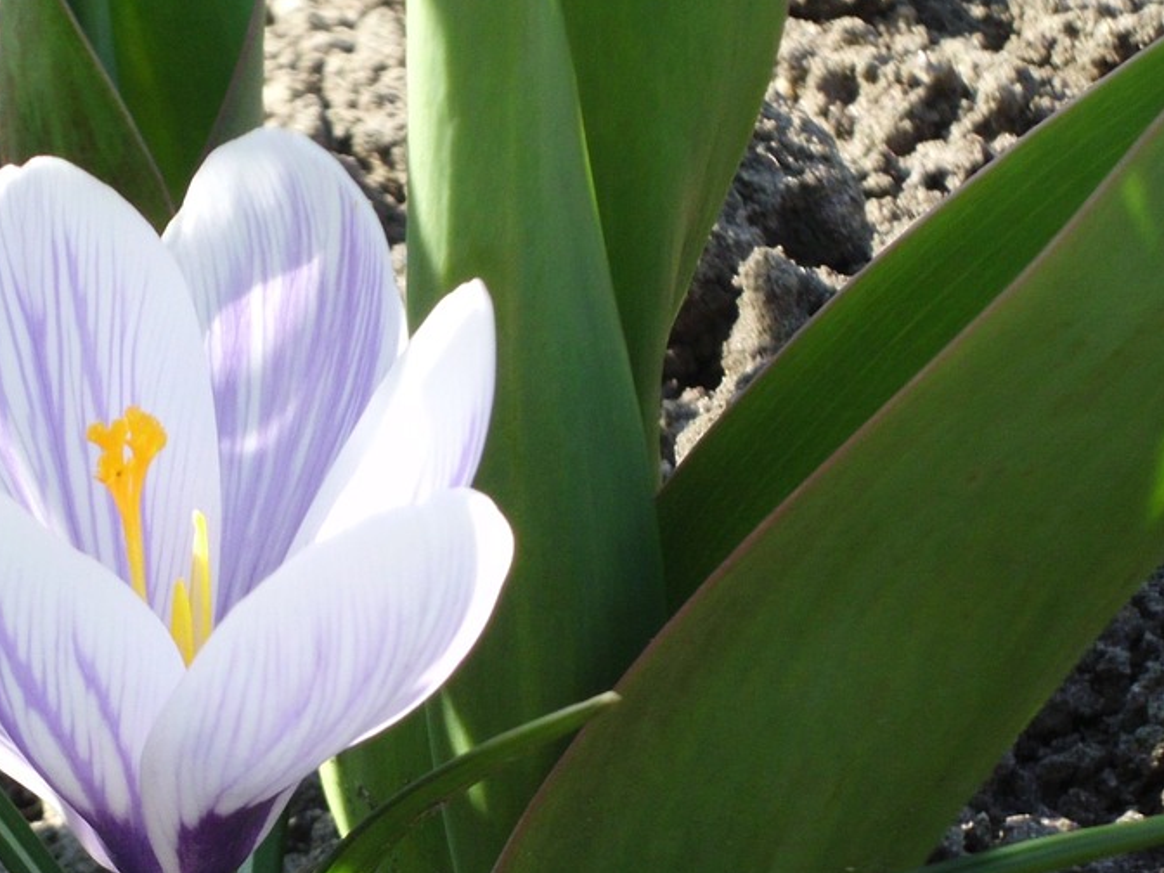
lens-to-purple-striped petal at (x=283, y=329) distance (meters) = 0.26
